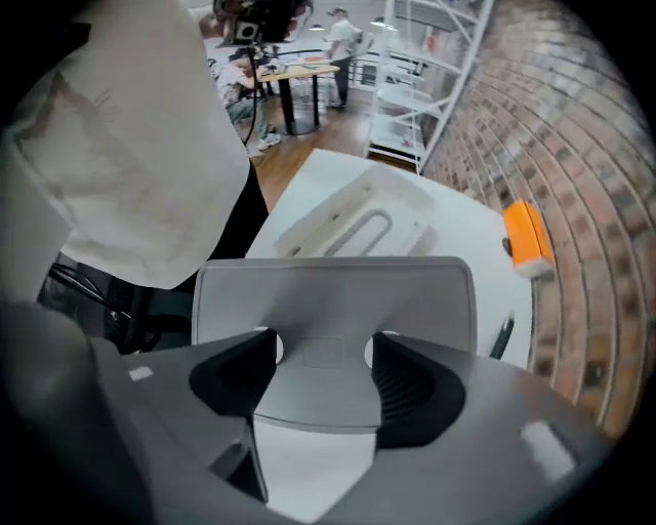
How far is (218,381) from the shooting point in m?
0.040

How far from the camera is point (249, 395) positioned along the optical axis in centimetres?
5.7

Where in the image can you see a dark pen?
(501, 335)

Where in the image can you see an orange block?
(526, 237)

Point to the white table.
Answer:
(466, 241)

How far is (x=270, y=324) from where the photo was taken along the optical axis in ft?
0.393

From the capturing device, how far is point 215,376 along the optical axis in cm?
4.0

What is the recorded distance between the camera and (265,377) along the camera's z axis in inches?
2.83

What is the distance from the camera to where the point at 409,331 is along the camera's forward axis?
0.369ft

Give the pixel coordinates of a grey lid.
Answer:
(337, 291)
